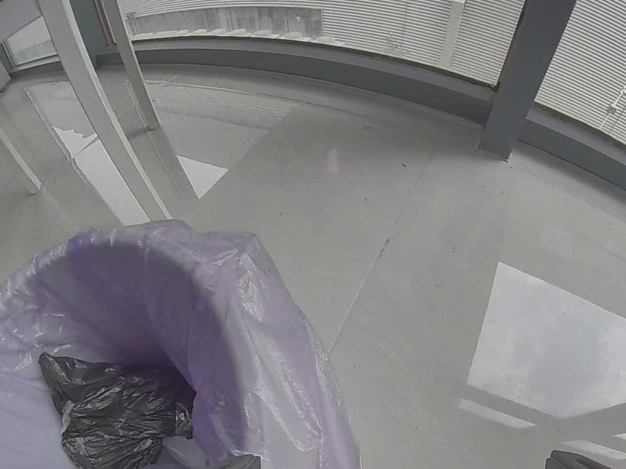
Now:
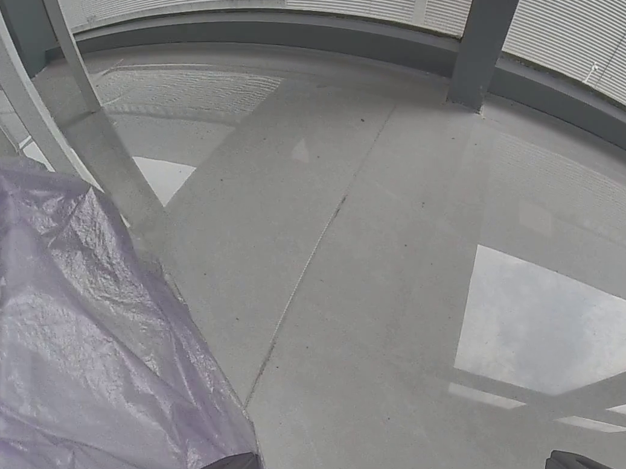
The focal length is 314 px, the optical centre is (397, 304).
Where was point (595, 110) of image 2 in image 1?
[613, 158]
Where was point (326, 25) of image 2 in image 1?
[371, 66]
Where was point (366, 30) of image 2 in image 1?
[408, 73]
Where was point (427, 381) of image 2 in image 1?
[451, 401]
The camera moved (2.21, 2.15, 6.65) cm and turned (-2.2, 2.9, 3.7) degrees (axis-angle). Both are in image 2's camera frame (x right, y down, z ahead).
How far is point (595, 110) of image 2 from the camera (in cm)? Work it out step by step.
Same point in image 1: (613, 158)
Lens distortion: too large to triangulate
Depth ≈ 48.1 cm
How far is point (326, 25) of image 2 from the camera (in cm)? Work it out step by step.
Same point in image 1: (371, 66)
Lens distortion: too large to triangulate
Depth ≈ 48.6 cm
